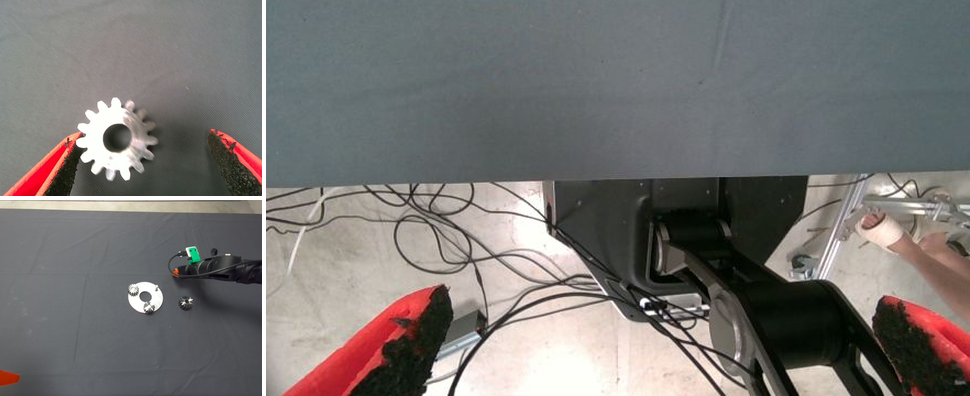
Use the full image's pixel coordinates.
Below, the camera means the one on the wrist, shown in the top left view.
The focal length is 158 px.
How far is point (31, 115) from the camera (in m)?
0.11
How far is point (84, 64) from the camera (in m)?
0.11
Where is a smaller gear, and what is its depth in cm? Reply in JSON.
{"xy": [96, 130], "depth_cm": 7.8}
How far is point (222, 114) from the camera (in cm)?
10.5
